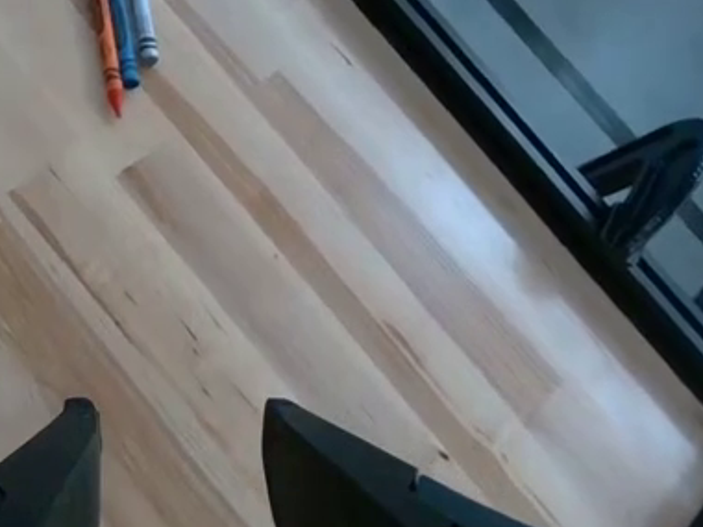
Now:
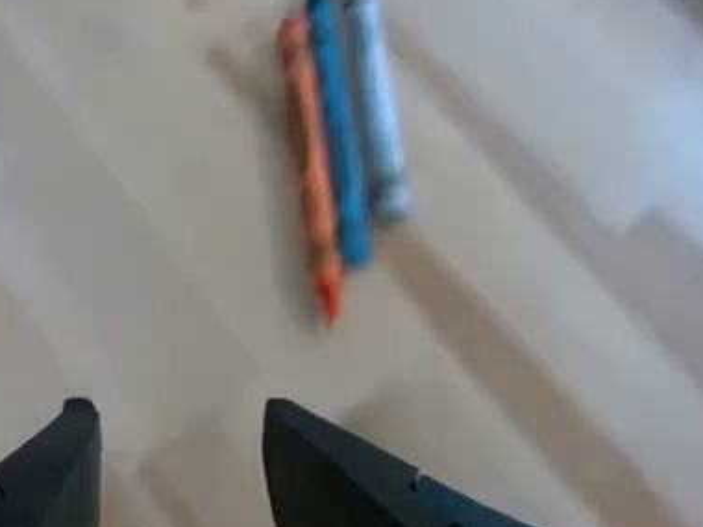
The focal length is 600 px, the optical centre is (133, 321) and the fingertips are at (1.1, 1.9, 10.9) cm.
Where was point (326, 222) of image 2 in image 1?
[114, 59]
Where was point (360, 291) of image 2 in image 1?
[133, 101]
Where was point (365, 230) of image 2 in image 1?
[134, 66]
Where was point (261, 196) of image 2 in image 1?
[76, 46]
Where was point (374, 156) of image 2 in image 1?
[139, 28]
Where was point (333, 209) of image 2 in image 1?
[118, 53]
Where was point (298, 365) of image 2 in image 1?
[99, 141]
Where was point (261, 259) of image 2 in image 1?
[77, 81]
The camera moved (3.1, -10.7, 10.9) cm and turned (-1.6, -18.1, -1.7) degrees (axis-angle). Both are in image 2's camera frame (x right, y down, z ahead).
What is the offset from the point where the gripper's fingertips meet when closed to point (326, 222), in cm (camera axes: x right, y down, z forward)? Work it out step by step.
Match in image 1: (114, 59)
Lens distortion: small
Corrected for the turn = (114, 59) rotated by (1.6, 18.1, 1.7) degrees = (318, 29)
Disparity in y = 29 - 222 = -193 px
Pixels from centre = 29 - 321 = -292 px
Depth = (focal length * move down - pixels from centre * move ahead) / disparity = (600 * (-10.7) - (-292) * 10.9) / (-193) = (-6420 - (-3182.8)) / (-193) = -3237.2 / (-193) = 16.8 cm
Right of the camera = (x - centre x) * depth / focal length = (326 - 133) * 16.8 / 600 = 5.4 cm
Down from the camera = (y - centre y) * depth / focal length = (222 - 321) * 16.8 / 600 = -2.8 cm
Offset = (right, down, depth) - fingertips = (5.4, -2.8, 16.8) - (1.1, 1.9, 10.9) = (4.3, -4.7, 5.9) cm
Between the fingers? no
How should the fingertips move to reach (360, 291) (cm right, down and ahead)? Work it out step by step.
Match in image 1: (133, 101)
Lens distortion: small
Corrected for the turn = (133, 101) rotated by (1.6, 18.1, 1.7) degrees = (338, 72)
Disparity in y = 72 - 291 = -219 px
Pixels from centre = 72 - 321 = -249 px
Depth = (focal length * move down - pixels from centre * move ahead) / disparity = (600 * (-10.7) - (-249) * 10.9) / (-219) = (-6420 - (-2714.1)) / (-219) = -3705.9 / (-219) = 16.9 cm
Right of the camera = (x - centre x) * depth / focal length = (360 - 133) * 16.9 / 600 = 6.4 cm
Down from the camera = (y - centre y) * depth / focal length = (291 - 321) * 16.9 / 600 = -0.8 cm
Offset = (right, down, depth) - fingertips = (6.4, -0.8, 16.9) - (1.1, 1.9, 10.9) = (5.3, -2.7, 6.0) cm
Between the fingers? no
